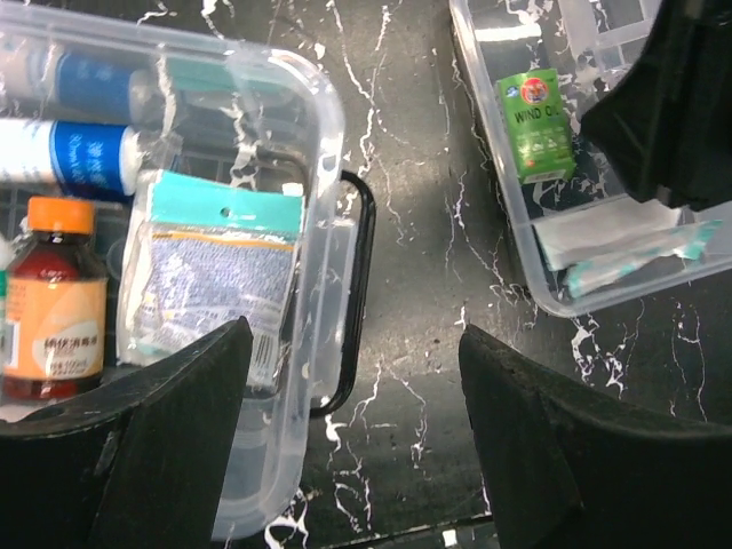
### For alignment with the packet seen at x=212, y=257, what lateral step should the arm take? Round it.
7 cm left

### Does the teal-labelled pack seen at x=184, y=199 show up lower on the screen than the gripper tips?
no

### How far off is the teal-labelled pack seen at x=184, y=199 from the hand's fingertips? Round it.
13 cm

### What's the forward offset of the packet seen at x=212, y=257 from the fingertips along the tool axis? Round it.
7 cm

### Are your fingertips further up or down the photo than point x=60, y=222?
down

